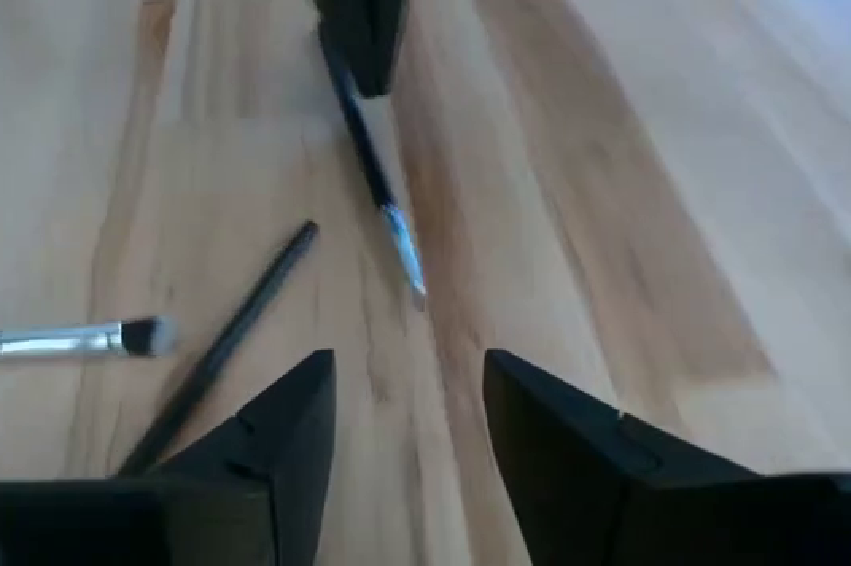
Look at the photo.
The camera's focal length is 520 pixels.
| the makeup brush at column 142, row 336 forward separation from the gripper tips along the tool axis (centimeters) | 3 |
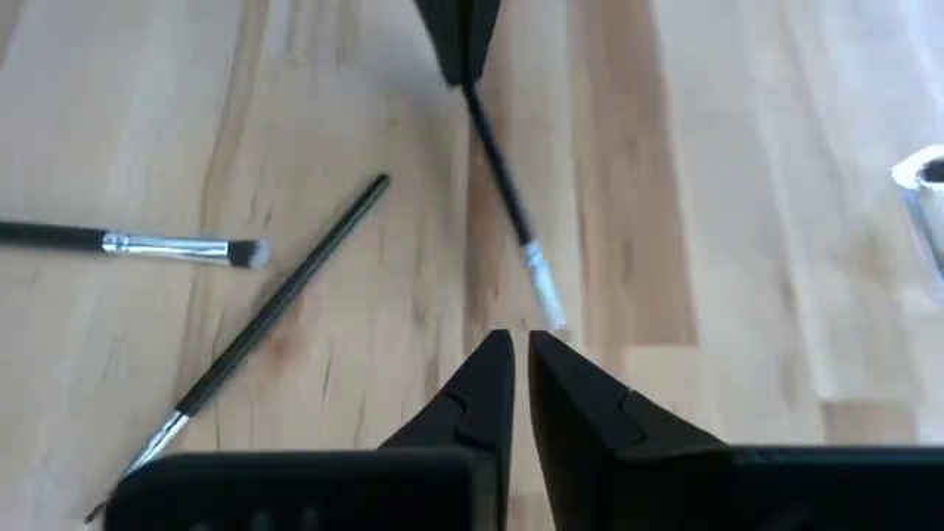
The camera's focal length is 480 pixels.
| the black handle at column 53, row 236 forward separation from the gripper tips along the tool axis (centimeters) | 6 |
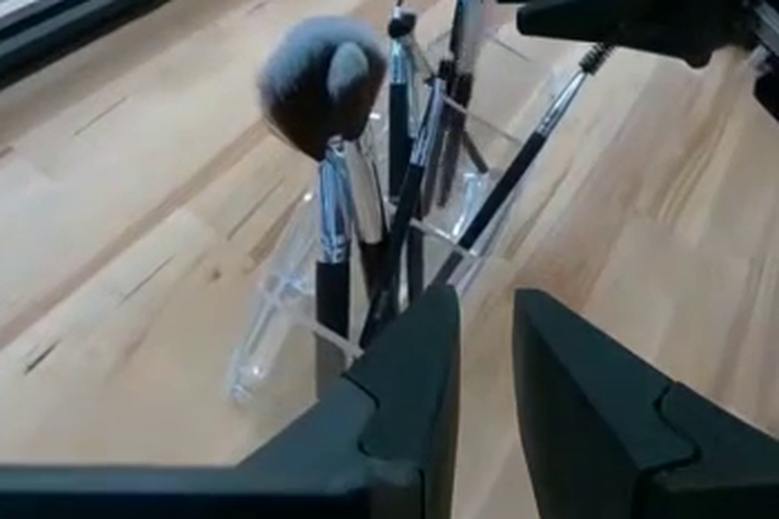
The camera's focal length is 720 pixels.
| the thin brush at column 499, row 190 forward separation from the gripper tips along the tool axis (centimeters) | 18 |
